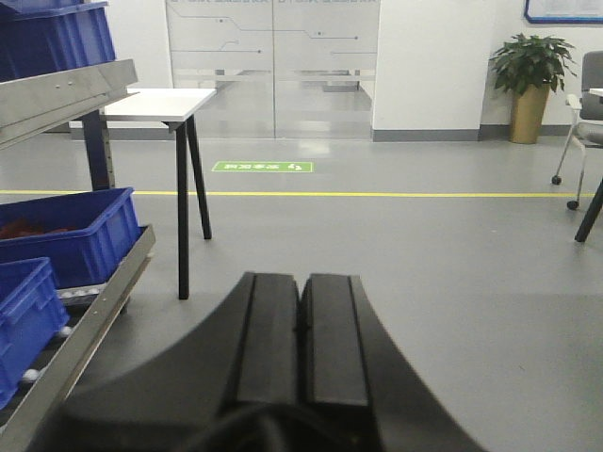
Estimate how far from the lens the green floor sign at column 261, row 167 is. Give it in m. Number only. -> 3.41
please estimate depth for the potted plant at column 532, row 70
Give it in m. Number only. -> 3.79
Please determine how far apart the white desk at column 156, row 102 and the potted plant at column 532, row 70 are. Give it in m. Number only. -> 3.24
